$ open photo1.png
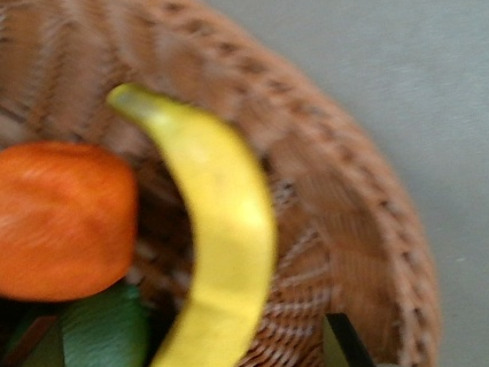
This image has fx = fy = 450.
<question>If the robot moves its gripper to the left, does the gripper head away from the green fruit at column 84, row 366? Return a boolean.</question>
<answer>false</answer>
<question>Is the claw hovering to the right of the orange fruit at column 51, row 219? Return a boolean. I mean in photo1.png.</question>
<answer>true</answer>
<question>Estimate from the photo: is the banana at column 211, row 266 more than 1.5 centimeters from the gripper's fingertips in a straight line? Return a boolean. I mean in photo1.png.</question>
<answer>true</answer>
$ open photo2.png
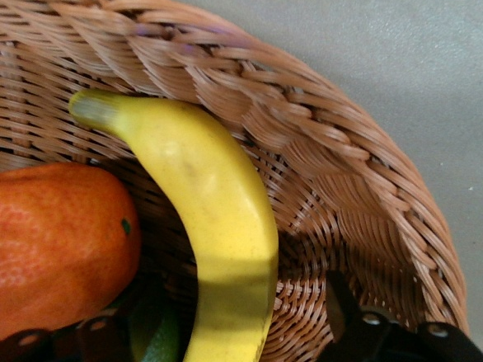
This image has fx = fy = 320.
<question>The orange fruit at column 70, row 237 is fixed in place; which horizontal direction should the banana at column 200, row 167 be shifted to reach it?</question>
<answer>left</answer>
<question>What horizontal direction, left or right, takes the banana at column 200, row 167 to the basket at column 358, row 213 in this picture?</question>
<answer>right</answer>
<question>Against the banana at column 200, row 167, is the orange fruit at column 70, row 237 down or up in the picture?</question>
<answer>down</answer>
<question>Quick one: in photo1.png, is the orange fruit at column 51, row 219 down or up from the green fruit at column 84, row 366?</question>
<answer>up</answer>
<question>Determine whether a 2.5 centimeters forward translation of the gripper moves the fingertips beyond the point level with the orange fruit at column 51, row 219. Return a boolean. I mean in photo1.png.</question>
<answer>true</answer>
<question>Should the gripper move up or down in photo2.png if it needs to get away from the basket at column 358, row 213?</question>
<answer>down</answer>
